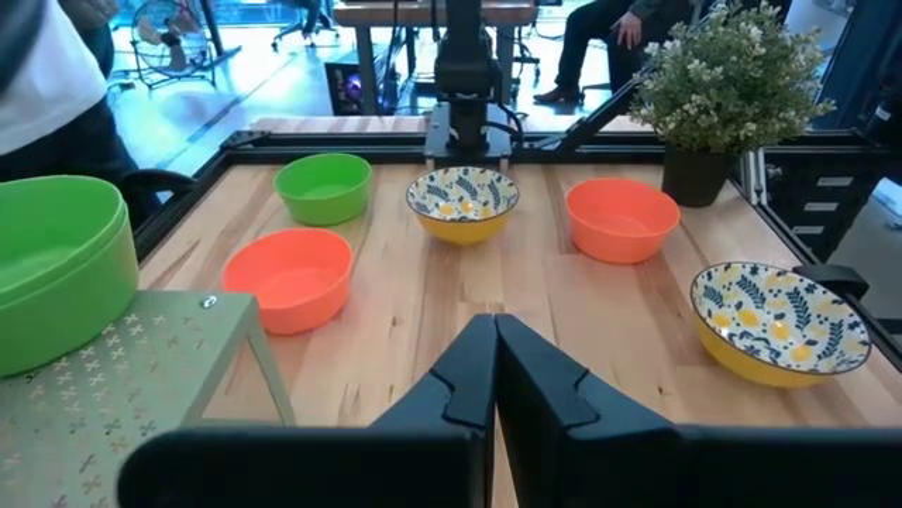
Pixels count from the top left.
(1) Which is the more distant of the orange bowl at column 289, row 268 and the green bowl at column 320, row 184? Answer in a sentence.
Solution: In terms of distance to the camera, between the orange bowl at column 289, row 268 and the green bowl at column 320, row 184 the larger belongs to the green bowl.
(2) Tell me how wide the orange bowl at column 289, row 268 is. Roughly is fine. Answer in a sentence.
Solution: The width across the orange bowl at column 289, row 268 works out to 0.12 meters.
